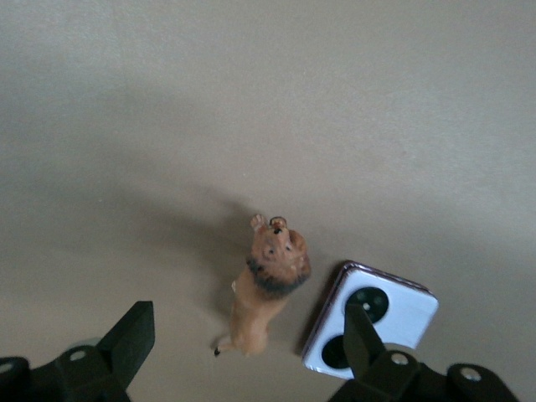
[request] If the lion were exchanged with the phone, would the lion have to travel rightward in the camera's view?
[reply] yes
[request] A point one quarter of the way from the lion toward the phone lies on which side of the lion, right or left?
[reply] right
